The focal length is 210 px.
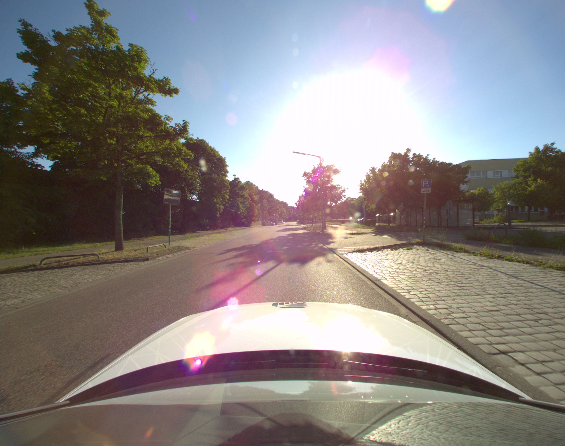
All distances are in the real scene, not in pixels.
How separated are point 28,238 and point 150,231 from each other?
323 inches

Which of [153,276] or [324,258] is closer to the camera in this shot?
[153,276]

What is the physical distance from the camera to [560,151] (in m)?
38.9

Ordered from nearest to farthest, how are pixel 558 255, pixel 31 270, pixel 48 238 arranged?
1. pixel 558 255
2. pixel 31 270
3. pixel 48 238

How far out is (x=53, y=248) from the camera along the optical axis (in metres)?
12.3

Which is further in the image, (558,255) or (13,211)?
(13,211)

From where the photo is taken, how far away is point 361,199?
138ft

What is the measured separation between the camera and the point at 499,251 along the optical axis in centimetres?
768

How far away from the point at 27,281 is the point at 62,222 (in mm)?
17097

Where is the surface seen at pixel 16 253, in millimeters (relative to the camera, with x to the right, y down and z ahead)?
(-13242, 1532, 10367)

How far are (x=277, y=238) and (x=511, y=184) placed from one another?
47.8 meters

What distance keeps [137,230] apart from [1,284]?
51.6ft

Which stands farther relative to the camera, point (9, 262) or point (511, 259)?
point (9, 262)

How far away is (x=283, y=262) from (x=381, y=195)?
26.4m

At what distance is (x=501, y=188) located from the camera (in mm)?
38698

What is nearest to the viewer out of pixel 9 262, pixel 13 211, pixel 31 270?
pixel 31 270

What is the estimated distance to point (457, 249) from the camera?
8784 millimetres

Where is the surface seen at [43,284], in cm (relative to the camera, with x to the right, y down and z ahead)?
(-654, 166, 568)

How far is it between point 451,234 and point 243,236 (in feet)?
58.5

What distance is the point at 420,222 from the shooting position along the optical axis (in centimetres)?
2858

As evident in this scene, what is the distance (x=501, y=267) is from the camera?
5690 millimetres

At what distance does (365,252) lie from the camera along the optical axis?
30.3ft

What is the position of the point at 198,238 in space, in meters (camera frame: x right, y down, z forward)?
(-8.40, 1.59, 20.15)
